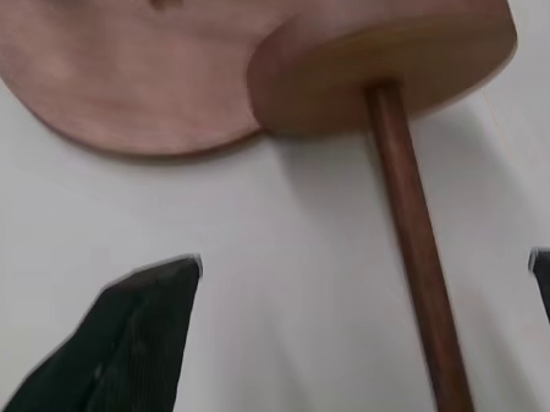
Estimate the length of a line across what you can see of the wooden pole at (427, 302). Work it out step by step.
True size ≈ 1.1 cm
Edge pixels: (414, 306), (447, 298)
Size in the image = √((447 - 414)² + (306 - 298)²) = 34 px
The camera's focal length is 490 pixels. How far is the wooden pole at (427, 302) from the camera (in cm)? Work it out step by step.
Depth = focal length × true size / size in the image = 490 × 1.1 / 34 = 15.9 cm
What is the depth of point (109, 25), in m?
0.198
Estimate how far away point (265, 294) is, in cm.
18.3
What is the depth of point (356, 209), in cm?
19.9
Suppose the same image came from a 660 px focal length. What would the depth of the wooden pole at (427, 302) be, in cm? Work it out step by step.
Depth = focal length × true size / size in the image = 660 × 1.1 / 34 = 21.4 cm
